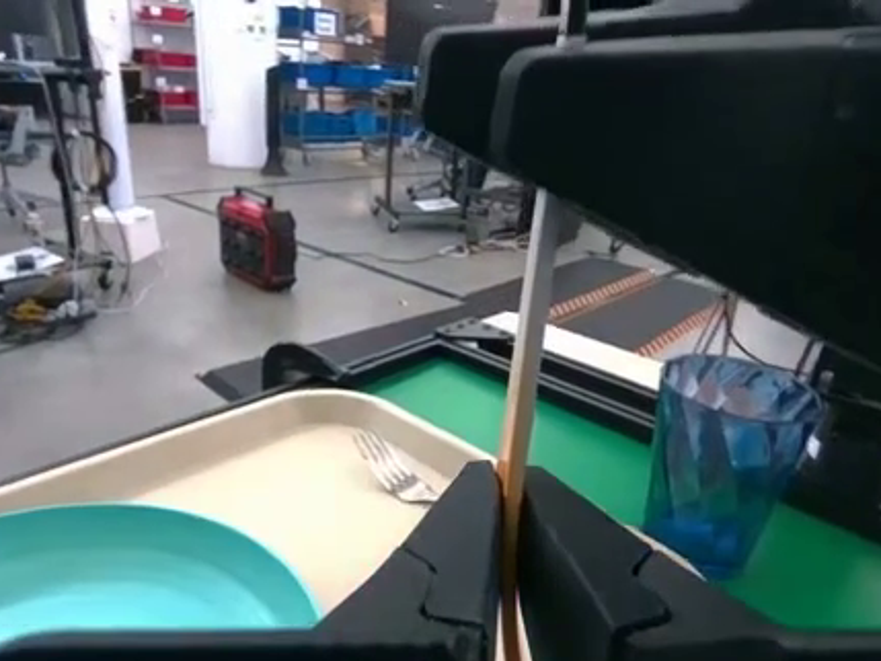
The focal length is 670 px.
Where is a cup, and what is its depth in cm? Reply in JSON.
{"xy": [725, 458], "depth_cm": 36.8}
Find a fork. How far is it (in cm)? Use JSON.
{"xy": [403, 483], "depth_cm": 46.0}
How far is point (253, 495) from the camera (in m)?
0.436
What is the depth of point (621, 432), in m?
0.551
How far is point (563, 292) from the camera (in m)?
3.717
